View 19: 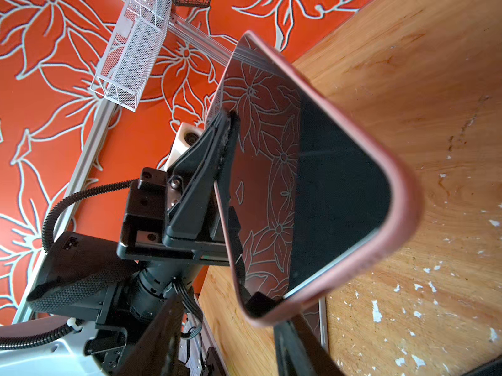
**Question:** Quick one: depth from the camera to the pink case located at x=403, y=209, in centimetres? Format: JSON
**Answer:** {"answer_cm": 4.6}

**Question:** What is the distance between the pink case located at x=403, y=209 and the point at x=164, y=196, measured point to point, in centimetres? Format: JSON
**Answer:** {"answer_cm": 15.1}

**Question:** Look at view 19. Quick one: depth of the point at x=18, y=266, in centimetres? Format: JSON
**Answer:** {"answer_cm": 46.7}

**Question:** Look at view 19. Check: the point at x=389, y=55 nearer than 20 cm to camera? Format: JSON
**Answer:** {"answer": false}

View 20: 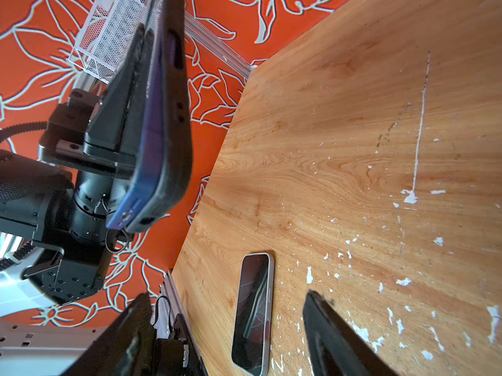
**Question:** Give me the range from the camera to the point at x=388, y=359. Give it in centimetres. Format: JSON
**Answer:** {"answer_cm": 20.1}

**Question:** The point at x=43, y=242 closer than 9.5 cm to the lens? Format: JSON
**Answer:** {"answer": false}

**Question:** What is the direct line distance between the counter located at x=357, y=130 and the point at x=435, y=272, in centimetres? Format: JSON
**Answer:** {"answer_cm": 18.0}

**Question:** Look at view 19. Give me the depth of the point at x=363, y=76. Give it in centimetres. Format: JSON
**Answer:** {"answer_cm": 37.0}

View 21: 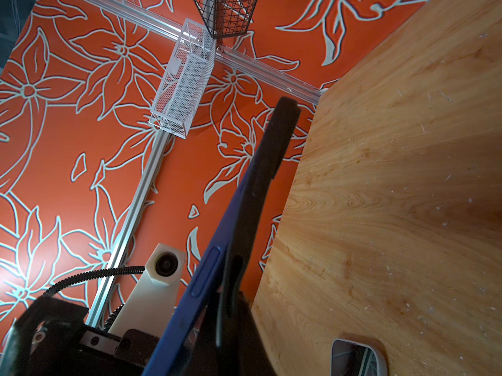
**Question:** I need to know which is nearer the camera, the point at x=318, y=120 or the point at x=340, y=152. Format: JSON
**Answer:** {"answer": "point at x=340, y=152"}

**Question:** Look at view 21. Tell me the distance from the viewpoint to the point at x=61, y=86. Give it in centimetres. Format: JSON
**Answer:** {"answer_cm": 57.7}

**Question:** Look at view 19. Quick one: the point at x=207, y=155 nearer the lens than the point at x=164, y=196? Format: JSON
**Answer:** {"answer": true}

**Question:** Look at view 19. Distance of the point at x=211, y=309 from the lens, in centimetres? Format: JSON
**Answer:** {"answer_cm": 55.0}

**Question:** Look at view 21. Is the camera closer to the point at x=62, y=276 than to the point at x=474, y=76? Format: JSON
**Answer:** {"answer": false}

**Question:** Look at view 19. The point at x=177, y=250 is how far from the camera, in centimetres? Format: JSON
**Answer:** {"answer_cm": 15.1}

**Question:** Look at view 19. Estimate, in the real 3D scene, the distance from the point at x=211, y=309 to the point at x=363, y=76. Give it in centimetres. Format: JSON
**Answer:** {"answer_cm": 58.3}

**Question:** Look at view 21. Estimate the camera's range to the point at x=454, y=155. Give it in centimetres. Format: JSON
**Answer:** {"answer_cm": 24.8}

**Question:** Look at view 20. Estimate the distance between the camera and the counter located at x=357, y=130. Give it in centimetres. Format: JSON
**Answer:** {"answer_cm": 30.9}

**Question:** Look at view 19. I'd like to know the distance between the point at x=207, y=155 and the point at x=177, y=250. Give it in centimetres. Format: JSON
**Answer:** {"answer_cm": 7.0}

